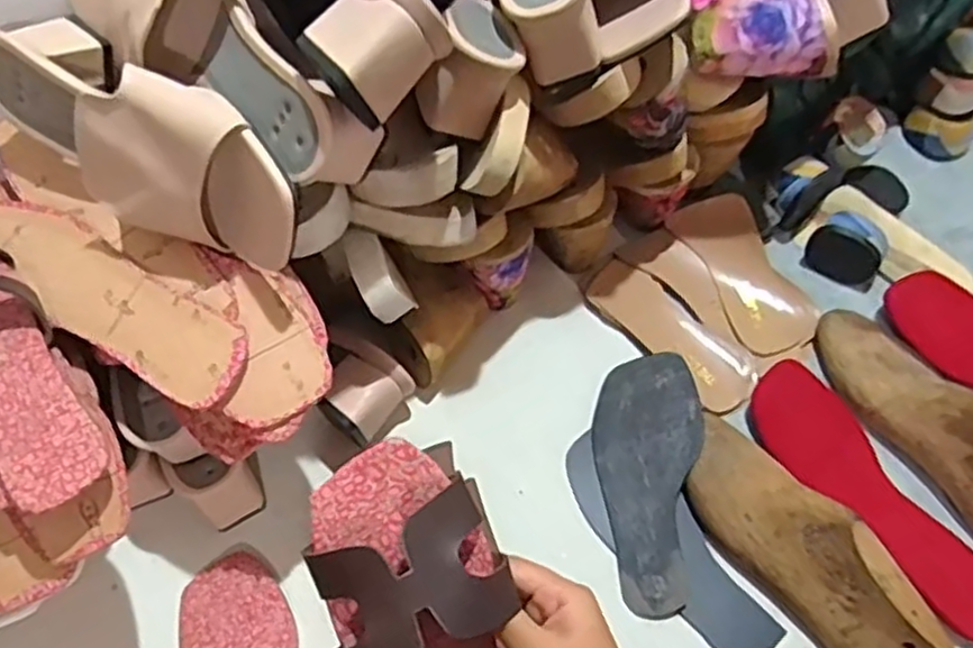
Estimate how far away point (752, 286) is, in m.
0.646
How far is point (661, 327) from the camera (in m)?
0.650
